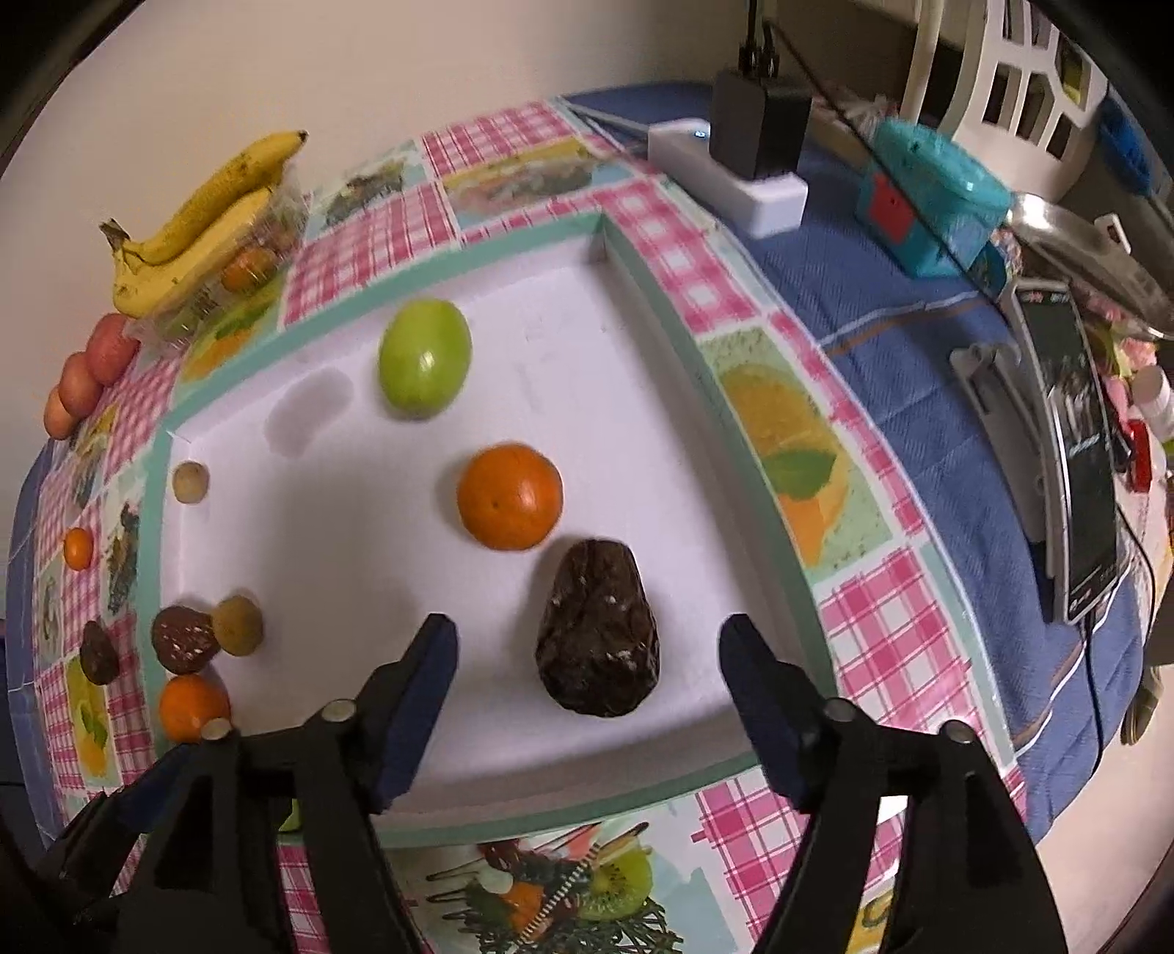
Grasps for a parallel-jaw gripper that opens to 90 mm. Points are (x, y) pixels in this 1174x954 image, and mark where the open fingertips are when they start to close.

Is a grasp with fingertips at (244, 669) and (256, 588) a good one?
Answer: Yes

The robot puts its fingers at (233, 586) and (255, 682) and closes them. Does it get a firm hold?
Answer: Yes

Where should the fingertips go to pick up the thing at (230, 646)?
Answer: [[247, 680], [254, 577]]

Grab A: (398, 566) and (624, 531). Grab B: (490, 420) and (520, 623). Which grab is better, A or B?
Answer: B

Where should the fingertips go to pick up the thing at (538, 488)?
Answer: [[454, 558], [583, 463]]

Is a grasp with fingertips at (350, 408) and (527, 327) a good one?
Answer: Yes

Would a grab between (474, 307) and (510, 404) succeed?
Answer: No

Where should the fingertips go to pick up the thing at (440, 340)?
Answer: [[376, 420], [502, 335]]

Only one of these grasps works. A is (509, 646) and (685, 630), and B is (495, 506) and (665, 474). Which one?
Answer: A

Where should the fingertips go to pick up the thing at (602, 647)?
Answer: [[510, 625], [689, 629]]

